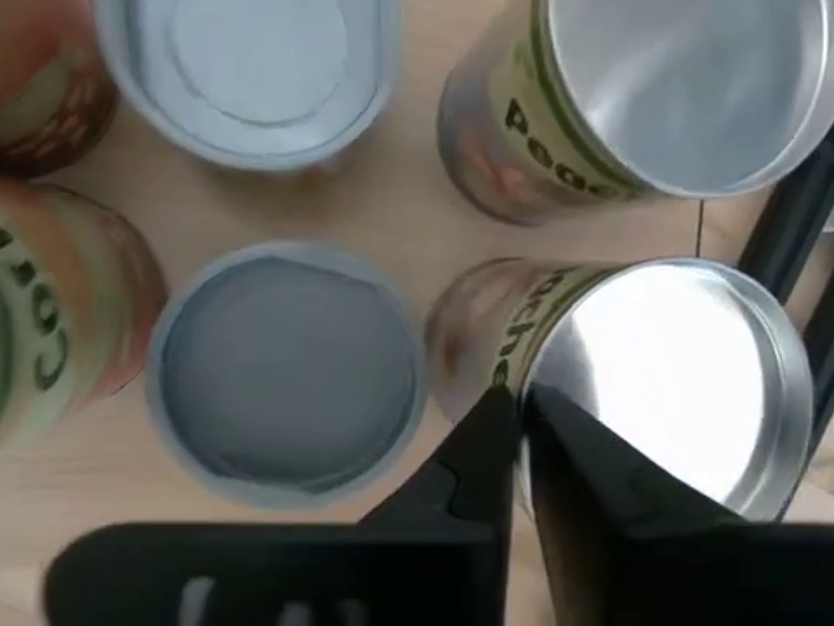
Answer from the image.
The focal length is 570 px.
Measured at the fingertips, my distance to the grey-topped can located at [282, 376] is 7 centimeters.
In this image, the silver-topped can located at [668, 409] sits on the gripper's right.
